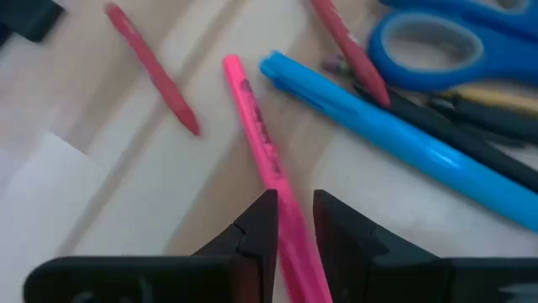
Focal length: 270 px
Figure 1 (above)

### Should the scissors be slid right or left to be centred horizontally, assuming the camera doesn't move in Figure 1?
Left

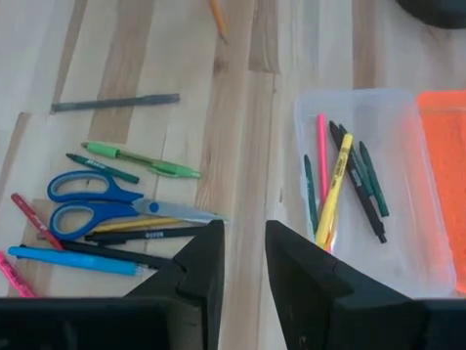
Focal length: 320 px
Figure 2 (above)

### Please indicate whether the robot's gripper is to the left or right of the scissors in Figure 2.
Right

